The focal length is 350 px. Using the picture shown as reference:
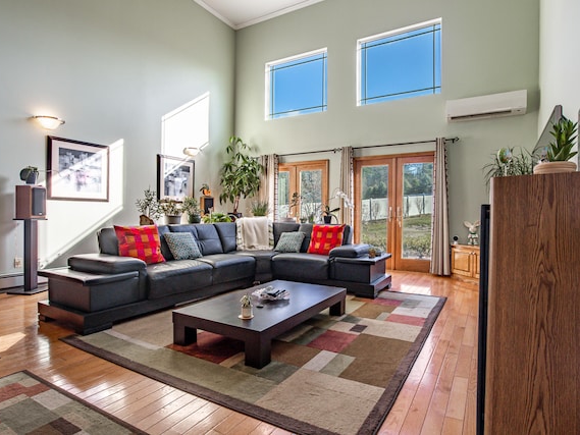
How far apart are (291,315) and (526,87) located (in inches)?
208

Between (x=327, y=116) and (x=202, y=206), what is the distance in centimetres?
308

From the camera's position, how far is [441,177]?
578 cm

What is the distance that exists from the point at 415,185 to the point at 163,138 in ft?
15.4

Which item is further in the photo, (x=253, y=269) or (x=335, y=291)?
(x=253, y=269)

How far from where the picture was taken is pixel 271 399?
1923 millimetres

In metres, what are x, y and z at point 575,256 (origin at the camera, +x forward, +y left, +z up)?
(0.90, -0.74, -0.10)

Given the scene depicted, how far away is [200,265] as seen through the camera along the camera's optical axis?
4.02m

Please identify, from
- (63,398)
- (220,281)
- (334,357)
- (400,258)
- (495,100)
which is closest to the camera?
(63,398)

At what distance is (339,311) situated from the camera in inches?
136

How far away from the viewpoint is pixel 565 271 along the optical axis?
91 centimetres

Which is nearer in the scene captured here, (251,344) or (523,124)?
(251,344)

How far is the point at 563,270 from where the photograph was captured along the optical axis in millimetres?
910

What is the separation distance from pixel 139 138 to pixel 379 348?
5367 millimetres

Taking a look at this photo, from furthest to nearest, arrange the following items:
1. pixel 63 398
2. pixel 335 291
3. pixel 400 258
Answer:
1. pixel 400 258
2. pixel 335 291
3. pixel 63 398

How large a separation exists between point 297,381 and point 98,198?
4.77 m

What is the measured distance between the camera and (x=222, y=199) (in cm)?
776

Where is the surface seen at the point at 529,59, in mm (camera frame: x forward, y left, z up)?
(5284, -3663, 2416)

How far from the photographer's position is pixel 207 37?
7.51 m

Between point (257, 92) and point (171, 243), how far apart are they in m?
4.99

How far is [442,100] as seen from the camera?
5.95 meters

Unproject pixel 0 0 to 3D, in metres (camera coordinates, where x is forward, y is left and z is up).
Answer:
(4.42, 3.62, 2.72)

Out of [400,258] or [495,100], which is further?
[400,258]
